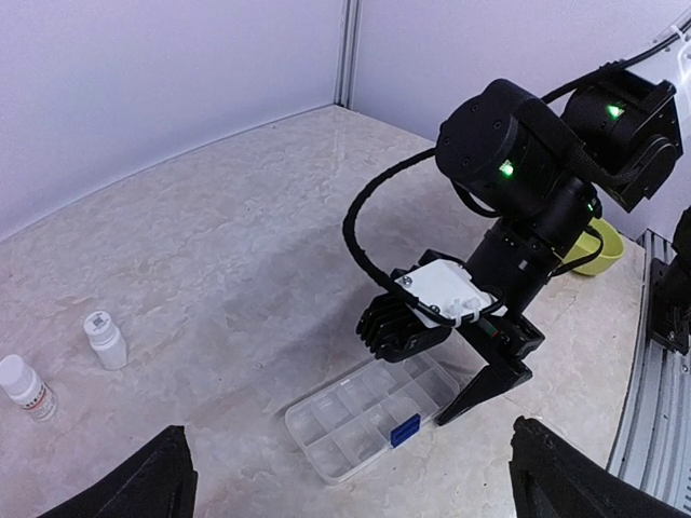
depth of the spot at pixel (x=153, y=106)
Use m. Around 0.533 metres.
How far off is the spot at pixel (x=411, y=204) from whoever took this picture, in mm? Maybe 522 millimetres.
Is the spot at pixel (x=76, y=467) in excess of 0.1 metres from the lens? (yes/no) yes
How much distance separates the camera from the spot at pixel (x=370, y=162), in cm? 61.1 centimetres.
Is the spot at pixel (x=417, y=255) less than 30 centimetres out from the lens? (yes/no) no
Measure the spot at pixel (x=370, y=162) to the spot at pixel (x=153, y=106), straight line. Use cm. Close to 37.3 centimetres.
